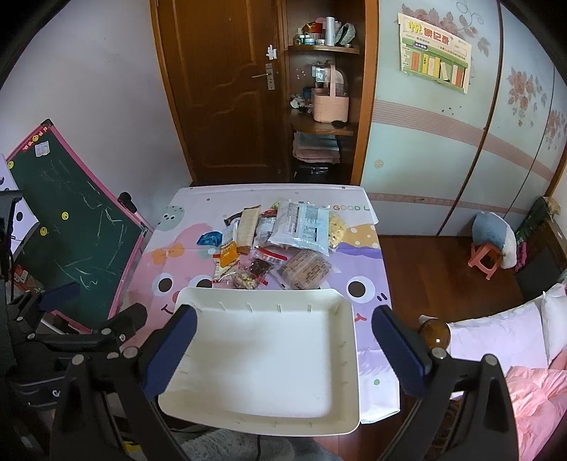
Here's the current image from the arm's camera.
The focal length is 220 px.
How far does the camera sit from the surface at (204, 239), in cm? 55.6 centimeters.
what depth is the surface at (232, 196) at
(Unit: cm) It's roughly 68.4 centimeters from the lens.
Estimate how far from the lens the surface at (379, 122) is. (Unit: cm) 80.6 centimeters, roughly.
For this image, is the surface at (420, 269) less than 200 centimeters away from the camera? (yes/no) yes
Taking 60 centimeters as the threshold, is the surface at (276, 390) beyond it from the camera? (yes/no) no
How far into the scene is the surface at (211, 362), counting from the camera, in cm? Roughly 36.7 centimeters from the viewpoint.
